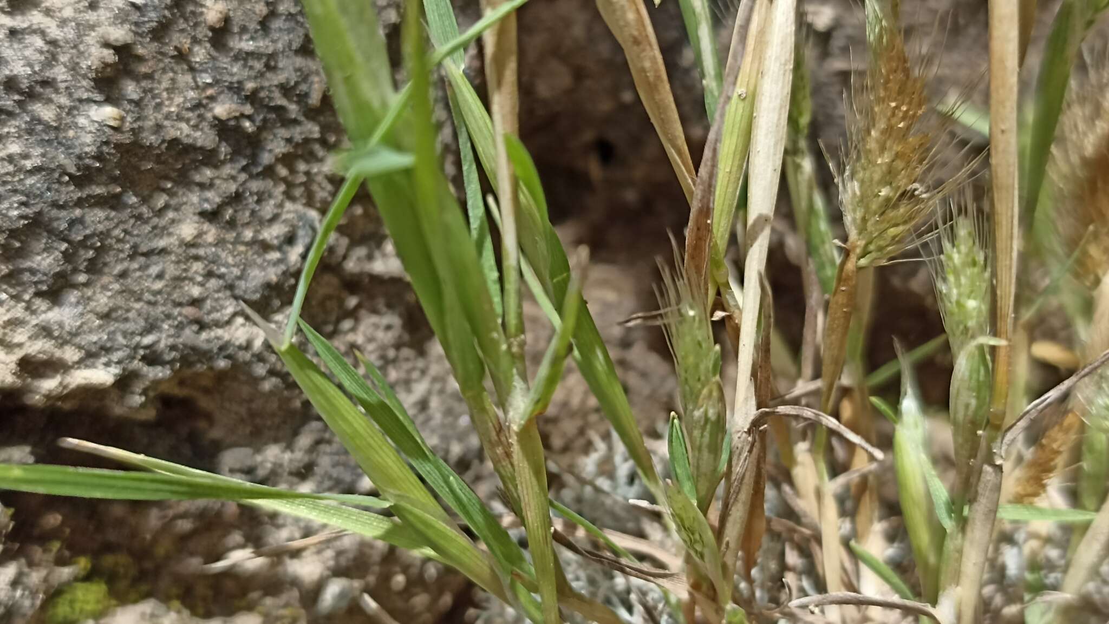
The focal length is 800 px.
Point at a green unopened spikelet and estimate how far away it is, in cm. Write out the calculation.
Location: (696, 376)
Opposite edges: (676, 247), (706, 506)
Span in pixels = sqrt((706 - 676)^2 + (506 - 247)^2) = 261 px
Real span ≈ 2.9 cm
Distance = focal length * real span / span in pixels = 800 * 2.9 / 261 = 8.9 cm
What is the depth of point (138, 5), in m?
0.104
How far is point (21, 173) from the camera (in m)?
0.097
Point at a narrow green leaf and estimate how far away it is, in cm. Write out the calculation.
Location: (557, 286)
Opposite edges: (450, 63), (660, 496)
Span in pixels = sqrt((660 - 450)^2 + (496 - 63)^2) = 481 px
Real span ≈ 5.8 cm
Distance = focal length * real span / span in pixels = 800 * 5.8 / 481 = 9.6 cm
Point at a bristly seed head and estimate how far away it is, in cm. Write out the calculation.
Location: (889, 152)
Opposite edges: (881, 263), (896, 26)
Span in pixels = sqrt((896 - 881)^2 + (263 - 26)^2) = 237 px
Real span ≈ 2.8 cm
Distance = focal length * real span / span in pixels = 800 * 2.8 / 237 = 9.5 cm
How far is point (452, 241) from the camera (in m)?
0.070
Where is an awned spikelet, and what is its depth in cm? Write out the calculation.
Location: (964, 324)
Opposite edges: (961, 193), (964, 490)
Span in pixels = sqrt((964 - 961)^2 + (490 - 193)^2) = 297 px
Real span ≈ 3.4 cm
Distance = focal length * real span / span in pixels = 800 * 3.4 / 297 = 9.2 cm
